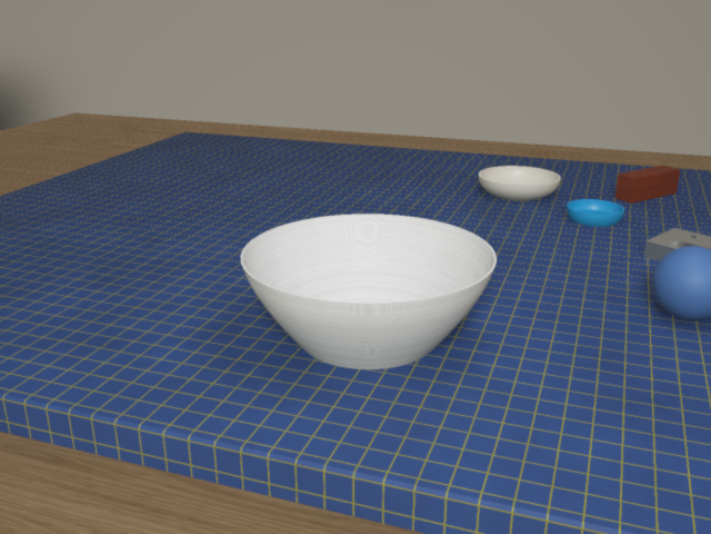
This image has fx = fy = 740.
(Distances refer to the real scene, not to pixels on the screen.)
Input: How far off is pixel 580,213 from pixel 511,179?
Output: about 16.6cm
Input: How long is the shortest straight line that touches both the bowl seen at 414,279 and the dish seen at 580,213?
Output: about 26.1cm
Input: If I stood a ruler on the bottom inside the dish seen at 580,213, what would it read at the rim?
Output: about 1.1cm
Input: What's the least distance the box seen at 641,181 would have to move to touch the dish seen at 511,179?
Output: about 6.5cm
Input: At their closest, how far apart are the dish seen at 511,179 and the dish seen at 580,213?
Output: about 4.1cm
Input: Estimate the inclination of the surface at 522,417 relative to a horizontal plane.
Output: about 0 deg
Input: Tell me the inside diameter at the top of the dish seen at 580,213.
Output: about 5.7cm
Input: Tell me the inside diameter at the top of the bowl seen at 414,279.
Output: about 17.6cm
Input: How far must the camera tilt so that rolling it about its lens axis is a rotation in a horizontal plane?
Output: about 69 deg
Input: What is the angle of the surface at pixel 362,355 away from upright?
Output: about 36 deg
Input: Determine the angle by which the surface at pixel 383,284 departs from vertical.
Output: about 36 deg
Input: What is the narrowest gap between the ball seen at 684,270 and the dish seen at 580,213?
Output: about 18.9cm
